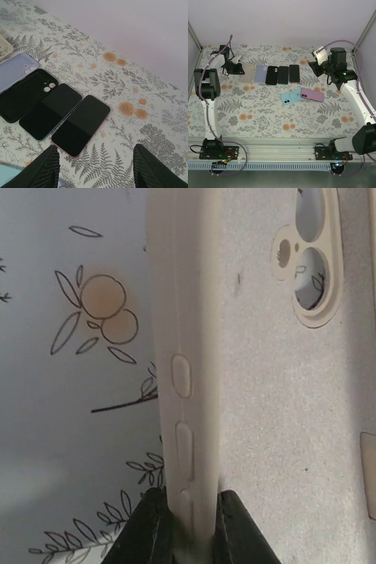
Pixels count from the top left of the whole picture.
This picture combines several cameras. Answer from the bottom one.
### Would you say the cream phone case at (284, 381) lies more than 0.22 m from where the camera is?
nope

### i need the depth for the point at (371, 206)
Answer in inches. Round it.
The camera is 5 in from the point at (371, 206).

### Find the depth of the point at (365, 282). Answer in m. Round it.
Around 0.12 m.

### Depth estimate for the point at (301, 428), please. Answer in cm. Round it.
That's 12 cm.

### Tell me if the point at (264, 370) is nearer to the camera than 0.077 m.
nope

